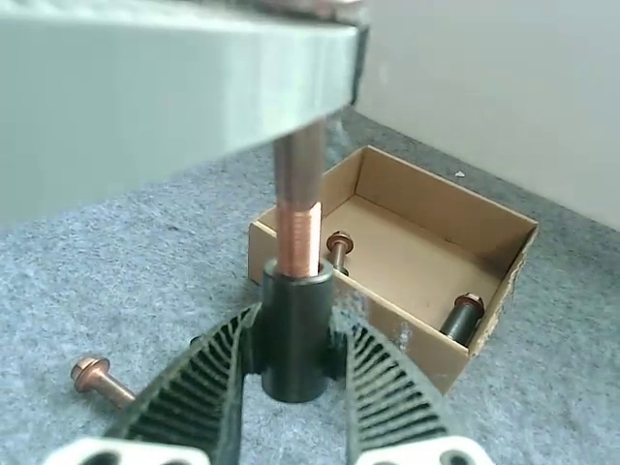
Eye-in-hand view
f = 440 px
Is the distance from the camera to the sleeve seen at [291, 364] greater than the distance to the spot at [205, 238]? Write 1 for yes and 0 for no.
0
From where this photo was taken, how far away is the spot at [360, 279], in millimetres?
Roughly 332 mm.
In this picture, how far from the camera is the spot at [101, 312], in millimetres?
Its depth is about 281 mm.
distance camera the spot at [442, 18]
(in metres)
It's roughly 0.443 m from the lens.
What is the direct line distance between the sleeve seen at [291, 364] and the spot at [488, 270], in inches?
It's about 11.2 in.
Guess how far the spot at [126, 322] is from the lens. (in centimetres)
The camera is 27.8 cm from the spot at [126, 322].
